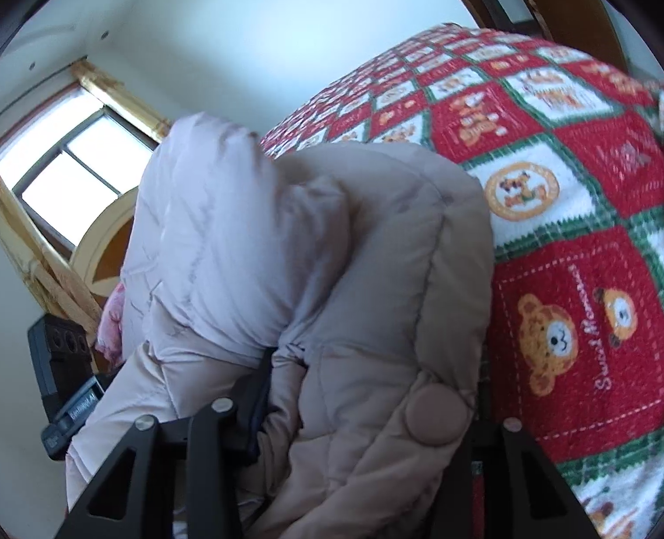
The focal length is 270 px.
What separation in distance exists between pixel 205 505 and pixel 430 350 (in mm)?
69

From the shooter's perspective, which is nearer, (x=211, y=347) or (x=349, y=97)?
(x=211, y=347)

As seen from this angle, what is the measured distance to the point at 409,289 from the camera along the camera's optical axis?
0.250 ft

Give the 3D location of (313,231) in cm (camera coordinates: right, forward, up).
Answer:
(-0.6, 8.3, 1.2)

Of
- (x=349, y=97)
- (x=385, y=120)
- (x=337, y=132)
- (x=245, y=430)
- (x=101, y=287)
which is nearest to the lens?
(x=245, y=430)

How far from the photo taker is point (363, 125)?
1.169ft

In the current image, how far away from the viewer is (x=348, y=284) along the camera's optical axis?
0.084 m

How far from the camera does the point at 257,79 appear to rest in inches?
69.88

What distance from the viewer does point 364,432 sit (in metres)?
0.061

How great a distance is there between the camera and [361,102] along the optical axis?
0.449 metres

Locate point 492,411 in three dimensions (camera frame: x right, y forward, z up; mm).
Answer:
(63, 80, -53)

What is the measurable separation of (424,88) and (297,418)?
0.417 metres

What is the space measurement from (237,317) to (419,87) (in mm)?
413

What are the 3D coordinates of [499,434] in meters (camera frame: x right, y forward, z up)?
(0.051, 0.058, -0.048)

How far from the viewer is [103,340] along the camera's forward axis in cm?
78.7

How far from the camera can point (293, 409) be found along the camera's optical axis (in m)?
0.078

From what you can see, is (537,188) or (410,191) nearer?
(410,191)

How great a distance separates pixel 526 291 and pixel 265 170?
0.117 m

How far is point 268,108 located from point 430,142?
2.281 meters

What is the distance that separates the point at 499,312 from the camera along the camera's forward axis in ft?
0.333

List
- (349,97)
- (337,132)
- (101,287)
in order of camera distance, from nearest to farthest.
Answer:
(337,132)
(349,97)
(101,287)

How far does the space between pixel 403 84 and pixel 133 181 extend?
2104mm

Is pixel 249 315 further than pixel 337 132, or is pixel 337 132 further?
pixel 337 132
